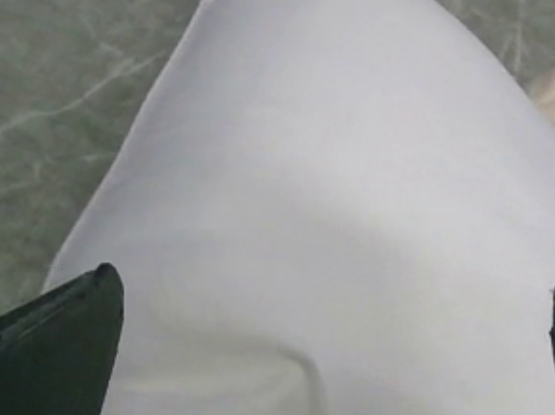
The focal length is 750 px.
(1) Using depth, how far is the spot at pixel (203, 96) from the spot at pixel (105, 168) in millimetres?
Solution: 173
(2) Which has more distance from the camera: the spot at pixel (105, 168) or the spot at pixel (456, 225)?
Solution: spot at pixel (105, 168)
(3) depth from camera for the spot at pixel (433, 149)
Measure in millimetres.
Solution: 283
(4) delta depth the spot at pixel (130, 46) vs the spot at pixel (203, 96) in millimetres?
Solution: 179
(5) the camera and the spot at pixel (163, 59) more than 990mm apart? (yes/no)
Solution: no
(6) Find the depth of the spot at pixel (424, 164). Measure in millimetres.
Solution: 277
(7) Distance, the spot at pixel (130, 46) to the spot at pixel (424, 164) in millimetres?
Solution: 234
